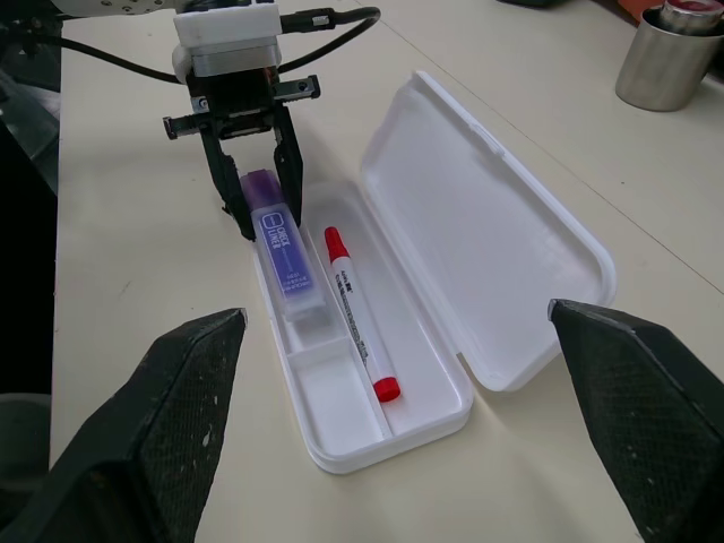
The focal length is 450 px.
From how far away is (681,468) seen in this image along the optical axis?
0.062 m

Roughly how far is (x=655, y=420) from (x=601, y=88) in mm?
501

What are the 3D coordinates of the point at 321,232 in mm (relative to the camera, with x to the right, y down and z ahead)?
(-24, -28, 316)

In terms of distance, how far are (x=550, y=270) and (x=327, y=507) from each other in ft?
0.483

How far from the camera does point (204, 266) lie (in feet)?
0.983

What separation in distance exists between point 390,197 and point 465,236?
77 mm

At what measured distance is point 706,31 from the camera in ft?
1.264

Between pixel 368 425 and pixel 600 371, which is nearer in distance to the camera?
pixel 600 371

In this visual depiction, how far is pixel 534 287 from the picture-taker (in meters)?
0.207

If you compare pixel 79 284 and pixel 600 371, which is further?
pixel 79 284

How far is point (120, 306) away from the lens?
28.0 cm

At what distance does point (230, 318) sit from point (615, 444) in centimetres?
7.7

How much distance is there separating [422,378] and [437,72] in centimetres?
37.2

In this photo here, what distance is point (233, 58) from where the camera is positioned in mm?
220

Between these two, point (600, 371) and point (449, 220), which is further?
point (449, 220)

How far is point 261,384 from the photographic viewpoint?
0.798 ft

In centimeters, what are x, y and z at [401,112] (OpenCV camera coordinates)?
(3.0, -10.7, 29.7)

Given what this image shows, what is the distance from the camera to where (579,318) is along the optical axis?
90 mm

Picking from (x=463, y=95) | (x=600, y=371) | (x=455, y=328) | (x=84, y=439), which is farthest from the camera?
(x=463, y=95)

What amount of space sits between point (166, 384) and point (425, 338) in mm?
204

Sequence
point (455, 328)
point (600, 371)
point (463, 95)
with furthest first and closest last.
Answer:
point (463, 95), point (455, 328), point (600, 371)

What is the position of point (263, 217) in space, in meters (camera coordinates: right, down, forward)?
(-0.056, -0.033, 0.269)

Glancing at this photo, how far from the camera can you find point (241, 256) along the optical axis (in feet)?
1.002
